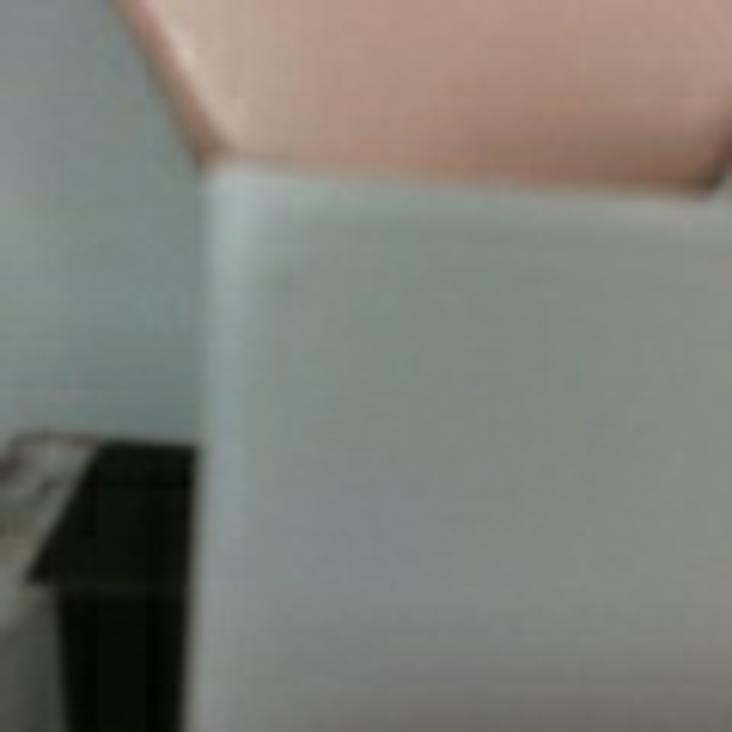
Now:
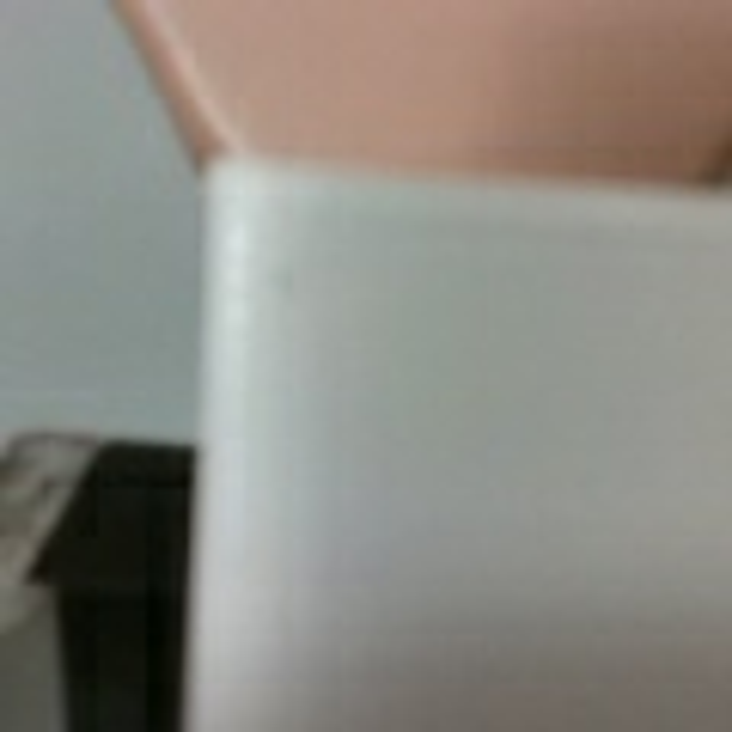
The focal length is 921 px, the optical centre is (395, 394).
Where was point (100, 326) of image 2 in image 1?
out of view
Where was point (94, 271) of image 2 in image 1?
out of view
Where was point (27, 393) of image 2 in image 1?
out of view
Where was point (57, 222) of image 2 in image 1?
out of view
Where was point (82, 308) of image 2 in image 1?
out of view
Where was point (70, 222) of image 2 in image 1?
out of view
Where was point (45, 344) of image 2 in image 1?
out of view
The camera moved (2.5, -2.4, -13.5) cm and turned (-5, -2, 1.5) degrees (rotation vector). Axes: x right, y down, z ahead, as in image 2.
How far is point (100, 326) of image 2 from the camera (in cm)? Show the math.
Same point in image 1: out of view, so can't triangulate
Estimated depth ≈ 27.3 cm
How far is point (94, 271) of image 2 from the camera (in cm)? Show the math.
Same point in image 1: out of view, so can't triangulate
Estimated depth ≈ 26.7 cm
